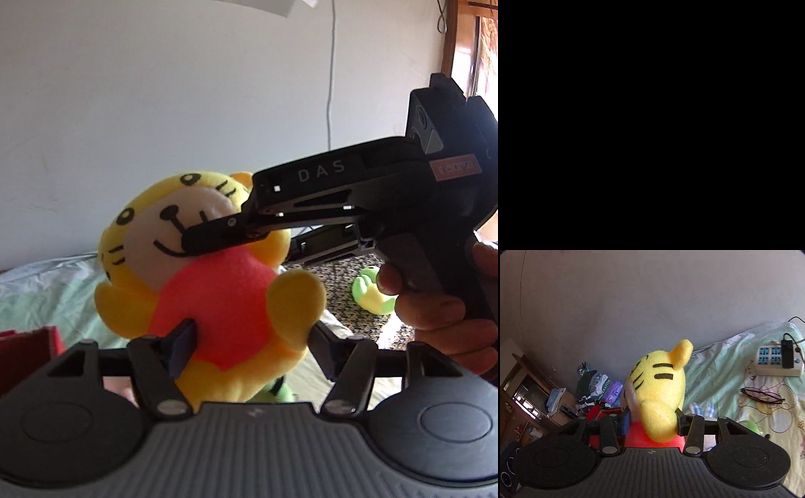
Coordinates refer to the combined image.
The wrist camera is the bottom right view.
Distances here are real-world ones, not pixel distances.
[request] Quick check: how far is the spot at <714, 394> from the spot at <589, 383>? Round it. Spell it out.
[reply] thirty-one inches
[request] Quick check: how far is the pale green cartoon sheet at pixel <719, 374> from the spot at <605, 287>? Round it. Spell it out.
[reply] twenty-four inches
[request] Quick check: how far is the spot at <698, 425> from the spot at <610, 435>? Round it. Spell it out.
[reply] two inches
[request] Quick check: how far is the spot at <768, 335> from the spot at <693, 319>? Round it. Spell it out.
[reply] twelve inches
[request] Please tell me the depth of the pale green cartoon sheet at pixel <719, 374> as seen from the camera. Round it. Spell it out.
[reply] eighteen inches
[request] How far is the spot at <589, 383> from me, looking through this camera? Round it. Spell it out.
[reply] thirty-six inches
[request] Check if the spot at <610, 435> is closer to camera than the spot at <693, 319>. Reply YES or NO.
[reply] YES
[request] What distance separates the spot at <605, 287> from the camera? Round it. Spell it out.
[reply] twenty-one inches
